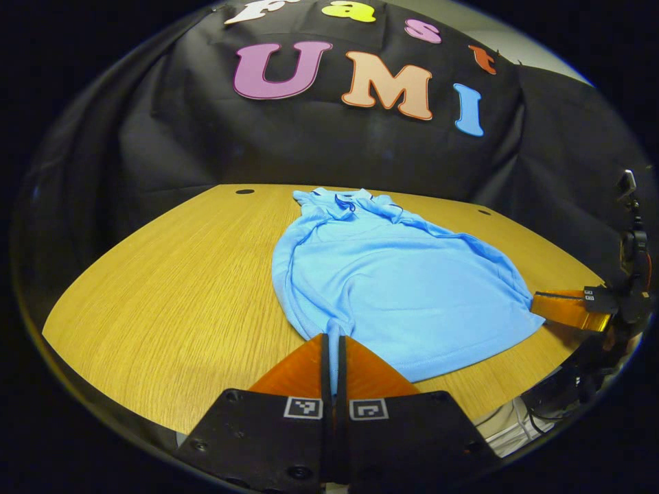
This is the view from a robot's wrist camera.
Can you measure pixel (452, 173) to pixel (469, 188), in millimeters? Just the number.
116
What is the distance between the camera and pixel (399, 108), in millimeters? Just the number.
573
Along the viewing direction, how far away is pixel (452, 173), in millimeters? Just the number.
704
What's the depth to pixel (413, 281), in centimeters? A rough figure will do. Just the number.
24
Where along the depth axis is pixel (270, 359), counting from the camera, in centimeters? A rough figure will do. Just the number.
14
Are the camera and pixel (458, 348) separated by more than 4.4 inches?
yes
